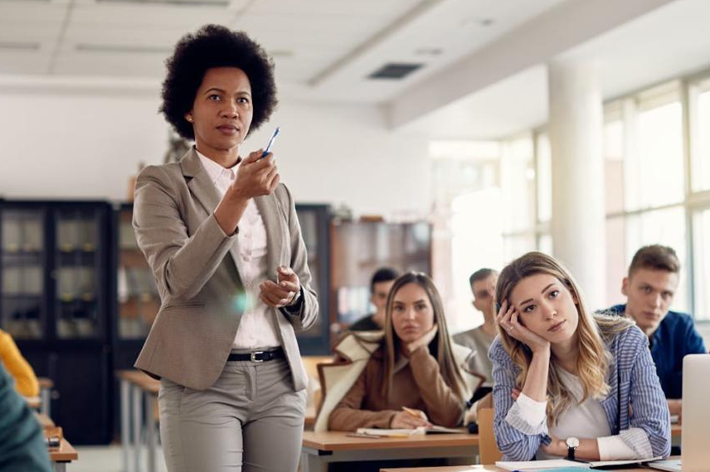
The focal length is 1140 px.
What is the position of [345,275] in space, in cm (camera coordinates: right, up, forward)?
(-9, -38, 1100)

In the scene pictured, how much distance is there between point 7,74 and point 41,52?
1040 millimetres

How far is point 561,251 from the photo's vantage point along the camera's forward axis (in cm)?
833

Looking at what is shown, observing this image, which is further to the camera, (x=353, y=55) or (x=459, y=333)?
(x=353, y=55)

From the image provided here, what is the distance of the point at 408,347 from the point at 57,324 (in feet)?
22.3

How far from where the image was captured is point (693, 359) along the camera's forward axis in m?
2.62

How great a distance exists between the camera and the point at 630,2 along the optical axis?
23.7 feet

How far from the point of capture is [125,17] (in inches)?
328

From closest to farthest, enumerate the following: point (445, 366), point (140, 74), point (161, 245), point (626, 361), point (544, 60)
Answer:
1. point (161, 245)
2. point (626, 361)
3. point (445, 366)
4. point (544, 60)
5. point (140, 74)

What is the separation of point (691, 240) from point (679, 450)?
5327mm

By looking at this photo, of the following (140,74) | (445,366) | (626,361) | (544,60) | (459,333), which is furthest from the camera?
(140,74)

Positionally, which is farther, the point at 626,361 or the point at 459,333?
the point at 459,333

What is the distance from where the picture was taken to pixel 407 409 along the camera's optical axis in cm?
396

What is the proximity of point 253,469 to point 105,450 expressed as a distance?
25.2 ft

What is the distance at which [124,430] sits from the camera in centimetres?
815

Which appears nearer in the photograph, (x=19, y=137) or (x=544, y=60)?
(x=544, y=60)

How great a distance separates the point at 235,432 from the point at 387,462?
5.07 feet

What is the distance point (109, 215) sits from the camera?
10.4 meters

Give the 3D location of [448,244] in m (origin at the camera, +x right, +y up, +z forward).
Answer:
(0.98, -0.09, 11.92)

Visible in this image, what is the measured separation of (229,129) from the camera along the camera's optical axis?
8.71 feet

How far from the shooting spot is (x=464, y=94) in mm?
9670

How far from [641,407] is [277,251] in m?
1.05

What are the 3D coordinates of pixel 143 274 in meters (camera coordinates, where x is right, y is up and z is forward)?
(-1.96, -0.35, 10.59)
